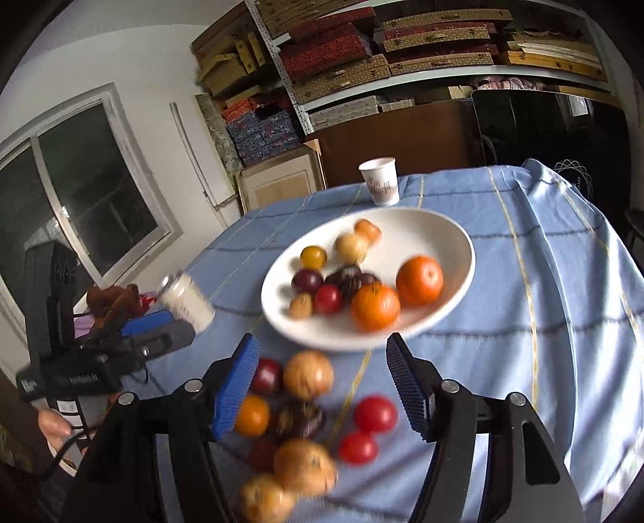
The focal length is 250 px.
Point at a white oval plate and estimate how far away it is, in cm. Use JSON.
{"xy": [412, 231], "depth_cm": 33.4}
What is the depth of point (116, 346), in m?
0.101
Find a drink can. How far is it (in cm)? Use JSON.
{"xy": [180, 295], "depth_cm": 30.4}
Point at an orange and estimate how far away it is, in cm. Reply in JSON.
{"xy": [419, 278], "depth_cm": 21.0}
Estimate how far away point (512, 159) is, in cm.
78.1
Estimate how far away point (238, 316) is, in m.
0.342
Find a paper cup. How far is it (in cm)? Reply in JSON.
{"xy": [378, 171], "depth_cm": 41.8}
